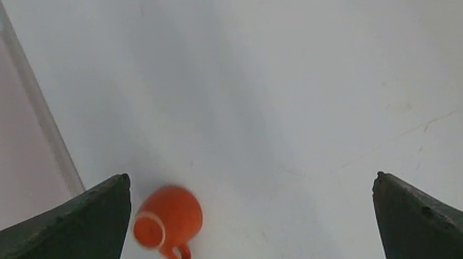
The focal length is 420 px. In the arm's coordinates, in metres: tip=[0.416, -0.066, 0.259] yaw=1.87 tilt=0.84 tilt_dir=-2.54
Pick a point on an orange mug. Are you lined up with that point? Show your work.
Orange mug: pixel (170, 219)
Going straight down, the gripper lands at: (341, 128)
Gap right in the image ≈ -0.157 m
Gap up in the image ≈ -0.088 m
Image right, in the arm's axes = (cos(yaw), sin(yaw)) = (cos(1.87), sin(1.87)) = (-0.295, 0.956)
Image up, in the arm's axes = (-sin(yaw), cos(yaw)) = (-0.956, -0.295)
Move = gap right * image right + gap up * image up = -0.157 * (-0.295, 0.956) + (-0.088) * (-0.956, -0.295) = (0.130, -0.124) m
Target = tip + move = (0.416, -0.066) + (0.130, -0.124) = (0.546, -0.190) m
Length of the move = sqrt(0.130^2 + (-0.124)^2) = 0.180 m
Lined up (within 0.02 m)? 0.180 >= 0.02, so no
